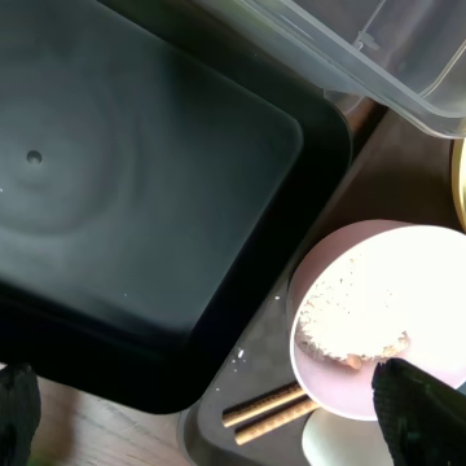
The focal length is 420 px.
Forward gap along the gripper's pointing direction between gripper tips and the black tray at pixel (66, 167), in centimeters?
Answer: 14.5 centimeters in the pointing direction.
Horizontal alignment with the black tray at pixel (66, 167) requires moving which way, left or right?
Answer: Confirmed: left.
